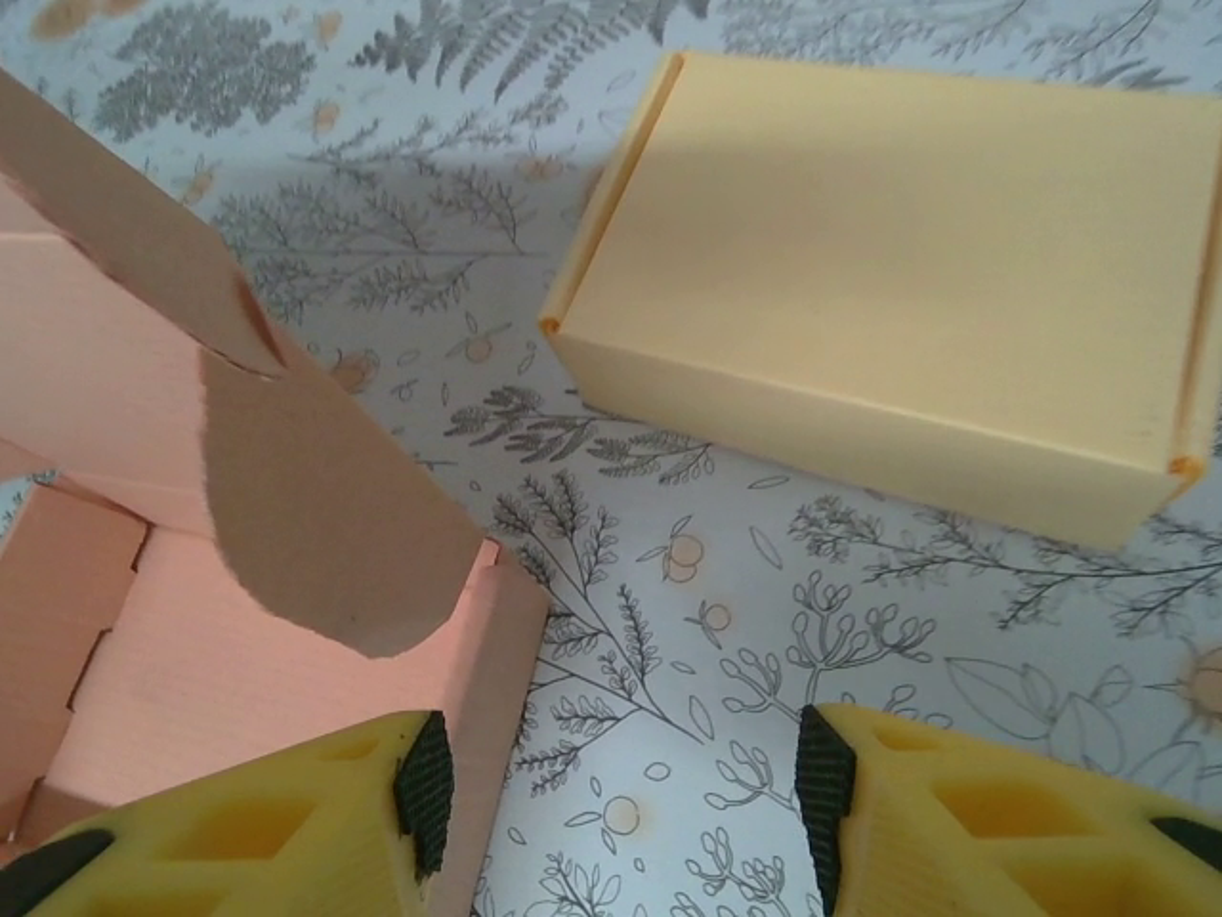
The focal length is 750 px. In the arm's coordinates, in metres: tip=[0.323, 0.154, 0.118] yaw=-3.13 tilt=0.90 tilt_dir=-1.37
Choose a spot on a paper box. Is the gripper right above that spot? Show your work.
Paper box: at (927, 287)
Spot straight below the gripper: (721, 773)
Error right in the image ≈ 0.061 m
Error up in the image ≈ 0.101 m
Image right, in the arm's axes = (cos(yaw), sin(yaw)) = (cos(-3.13), sin(-3.13)) = (-1.000, -0.012)
Image up, in the arm's axes = (-sin(yaw), cos(yaw)) = (0.012, -1.000)
Move = error right × image right + error up × image up = 0.061 × (-1.000, -0.012) + 0.101 × (0.012, -1.000) = (-0.060, -0.102) m
New position = tip + move = (0.323, 0.154) + (-0.060, -0.102) = (0.263, 0.052) m
Distance to move = √((-0.060)² + (-0.102)²) = 0.118 m
Lined up (within 0.02 m)? 0.118 ≥ 0.02, so no
